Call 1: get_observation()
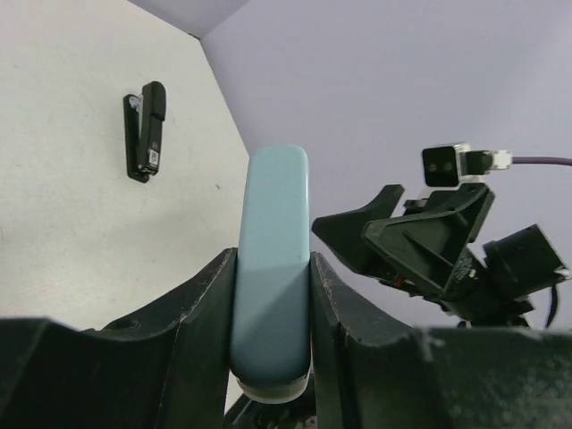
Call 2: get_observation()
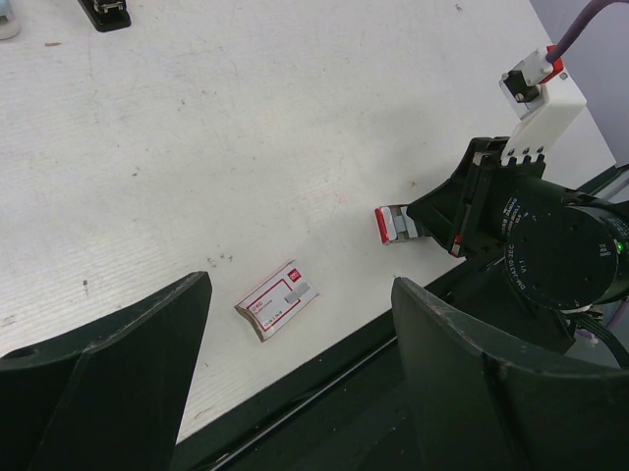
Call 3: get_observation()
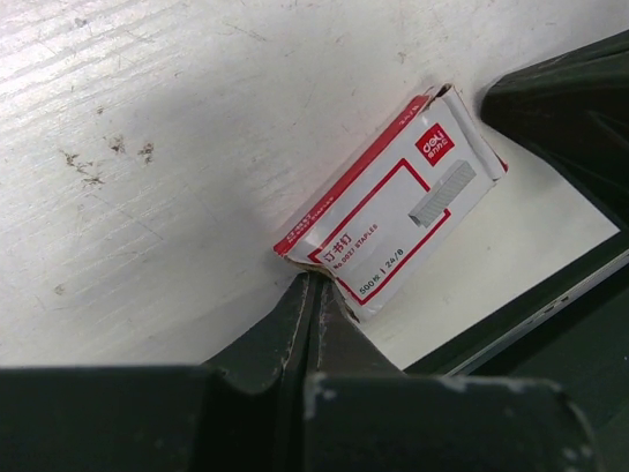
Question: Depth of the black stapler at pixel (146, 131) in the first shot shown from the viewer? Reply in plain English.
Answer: Seen from the camera, the black stapler at pixel (146, 131) in the first shot shown lies at a depth of 48.3 centimetres.

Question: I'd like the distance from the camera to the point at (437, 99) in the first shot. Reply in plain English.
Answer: The point at (437, 99) in the first shot lies at roughly 70.3 centimetres from the camera.

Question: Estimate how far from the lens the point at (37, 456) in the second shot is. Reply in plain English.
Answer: The point at (37, 456) in the second shot has a depth from the camera of 6.3 centimetres.

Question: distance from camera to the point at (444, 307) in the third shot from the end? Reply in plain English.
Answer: From the lens, the point at (444, 307) in the third shot from the end is about 36.3 centimetres away.

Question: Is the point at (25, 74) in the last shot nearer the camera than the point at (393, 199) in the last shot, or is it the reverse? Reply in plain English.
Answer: Of the point at (25, 74) in the last shot and the point at (393, 199) in the last shot, the shallower in depth is the point at (25, 74) in the last shot.

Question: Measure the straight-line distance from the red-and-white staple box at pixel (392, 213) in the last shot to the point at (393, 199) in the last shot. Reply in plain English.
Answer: A straight line from the red-and-white staple box at pixel (392, 213) in the last shot to the point at (393, 199) in the last shot would be 0.5 centimetres long.

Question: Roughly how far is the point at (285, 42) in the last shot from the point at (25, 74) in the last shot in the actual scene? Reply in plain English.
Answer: The vector from the point at (285, 42) in the last shot to the point at (25, 74) in the last shot has a length of 6.6 centimetres.

